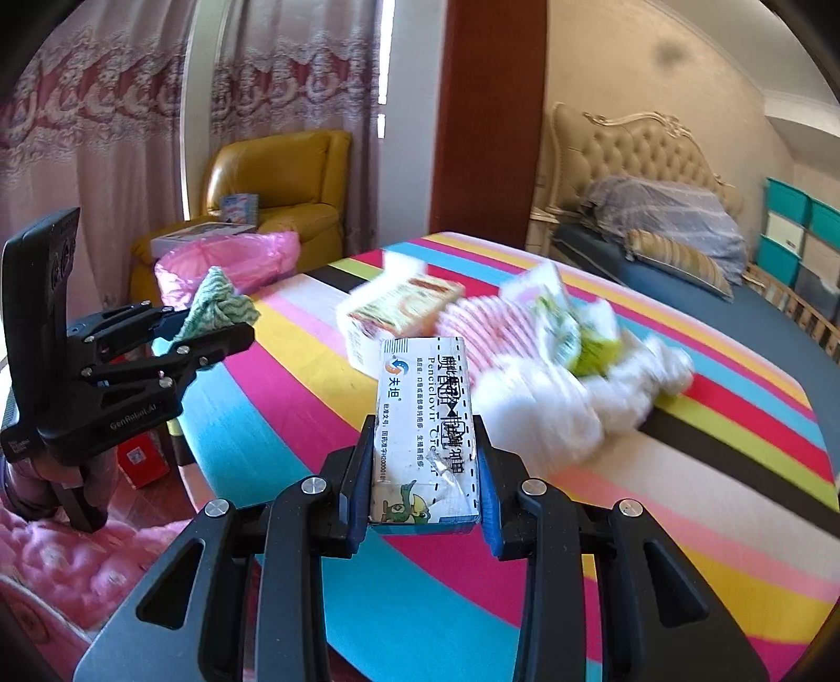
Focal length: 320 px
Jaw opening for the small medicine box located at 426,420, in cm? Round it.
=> Just about 3 cm.
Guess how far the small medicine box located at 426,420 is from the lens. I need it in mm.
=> Close to 104 mm.
